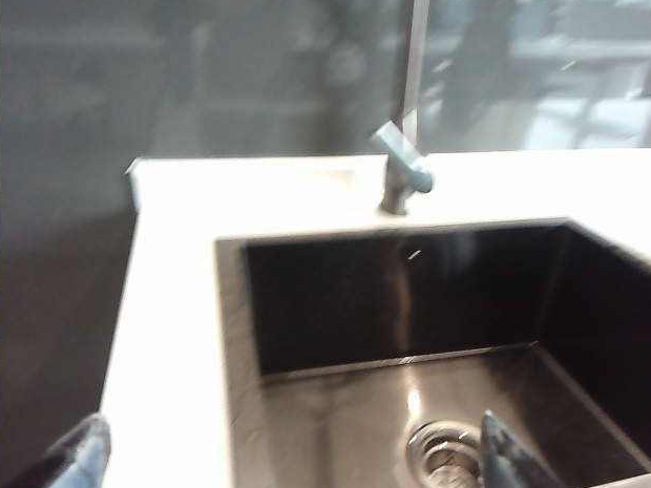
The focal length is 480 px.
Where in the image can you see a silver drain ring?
(444,452)

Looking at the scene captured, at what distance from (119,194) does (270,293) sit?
0.240 metres

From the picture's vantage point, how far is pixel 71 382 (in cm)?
72.2

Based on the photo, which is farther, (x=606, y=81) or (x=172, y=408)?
(x=606, y=81)

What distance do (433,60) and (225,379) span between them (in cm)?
51.8

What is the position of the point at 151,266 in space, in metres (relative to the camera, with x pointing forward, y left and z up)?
(0.484, 0.174, -0.022)

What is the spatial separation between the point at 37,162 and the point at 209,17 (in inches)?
10.48

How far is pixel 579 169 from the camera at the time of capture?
77.6 cm

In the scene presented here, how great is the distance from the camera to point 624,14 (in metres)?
0.698

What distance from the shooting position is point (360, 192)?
0.688 m

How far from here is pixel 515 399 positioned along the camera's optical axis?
614 millimetres

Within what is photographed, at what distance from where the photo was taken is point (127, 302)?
428mm

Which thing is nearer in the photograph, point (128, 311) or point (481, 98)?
point (128, 311)

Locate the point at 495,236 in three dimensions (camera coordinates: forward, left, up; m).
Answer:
(0.611, -0.219, 0.010)

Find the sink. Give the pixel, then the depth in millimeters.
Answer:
[340, 304], 596 millimeters

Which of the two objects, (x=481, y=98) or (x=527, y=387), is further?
(x=481, y=98)

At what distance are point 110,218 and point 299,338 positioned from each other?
0.291 meters

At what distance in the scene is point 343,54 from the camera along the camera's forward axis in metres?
0.618

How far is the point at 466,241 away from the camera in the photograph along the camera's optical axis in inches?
23.73
